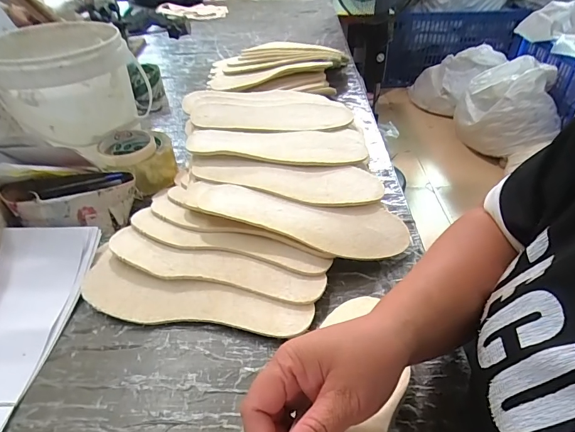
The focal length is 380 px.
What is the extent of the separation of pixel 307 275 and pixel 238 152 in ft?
0.731

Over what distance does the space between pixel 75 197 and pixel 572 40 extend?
228.2cm

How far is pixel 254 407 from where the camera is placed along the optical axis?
22.6 centimetres

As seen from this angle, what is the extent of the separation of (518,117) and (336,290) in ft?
5.971

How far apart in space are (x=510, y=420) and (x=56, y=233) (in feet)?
1.668

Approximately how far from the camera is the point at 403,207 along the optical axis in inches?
21.64

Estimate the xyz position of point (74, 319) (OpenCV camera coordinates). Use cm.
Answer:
(-24.0, 11.7, 43.0)

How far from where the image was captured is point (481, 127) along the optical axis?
192.9cm

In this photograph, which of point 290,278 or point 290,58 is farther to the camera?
point 290,58

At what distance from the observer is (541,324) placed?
0.223 metres

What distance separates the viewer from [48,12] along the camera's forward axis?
2.928ft

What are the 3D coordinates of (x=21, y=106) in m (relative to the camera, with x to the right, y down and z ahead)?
(-0.386, -0.158, 0.554)

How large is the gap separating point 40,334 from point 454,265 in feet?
1.399

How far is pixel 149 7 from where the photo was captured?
4.523ft

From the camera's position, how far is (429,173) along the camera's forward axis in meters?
2.014

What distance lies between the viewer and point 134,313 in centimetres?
42.2

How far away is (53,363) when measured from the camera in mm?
392

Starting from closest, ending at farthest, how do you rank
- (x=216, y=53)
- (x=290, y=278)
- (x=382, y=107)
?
(x=290, y=278) < (x=216, y=53) < (x=382, y=107)

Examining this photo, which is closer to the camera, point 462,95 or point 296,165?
point 296,165

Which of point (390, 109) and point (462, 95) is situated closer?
point (462, 95)

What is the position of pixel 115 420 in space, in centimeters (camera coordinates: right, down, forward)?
(-15.6, 18.6, 34.6)

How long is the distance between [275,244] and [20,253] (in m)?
0.314

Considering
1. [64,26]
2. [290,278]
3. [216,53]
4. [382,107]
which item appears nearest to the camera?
[290,278]
